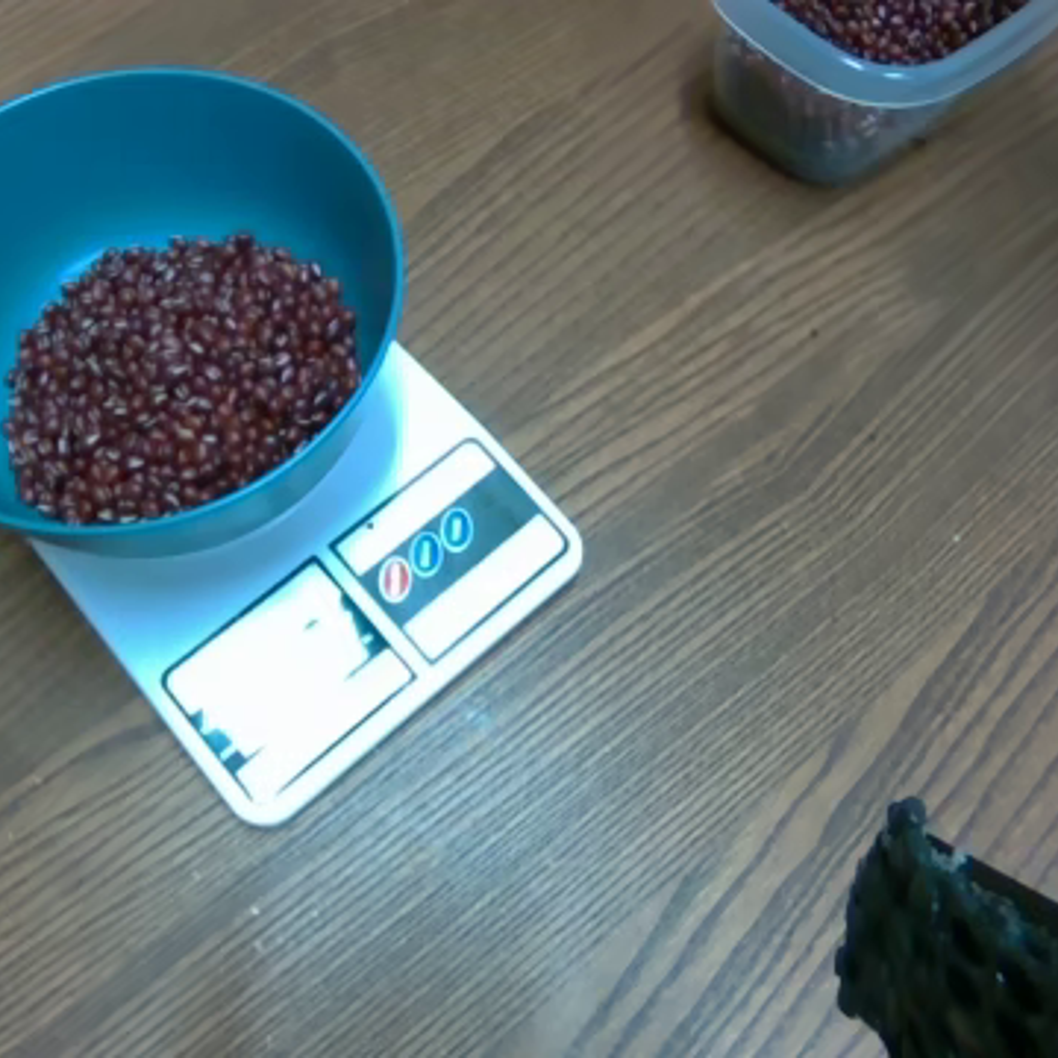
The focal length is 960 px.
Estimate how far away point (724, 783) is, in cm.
32.4
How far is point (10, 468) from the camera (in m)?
0.324
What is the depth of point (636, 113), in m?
0.444
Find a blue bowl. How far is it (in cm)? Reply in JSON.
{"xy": [136, 157], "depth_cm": 33.9}
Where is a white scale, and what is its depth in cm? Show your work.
Position in the image: (295, 633)
Opposite edges: (144, 695), (490, 435)
Apparent span = √((490 - 144)² + (695 - 435)²) = 433 px
Physical span ≈ 15.2 cm
Distance from the camera = focal length · physical span / apparent span = 960 · 15.2 / 433 = 33.7 cm
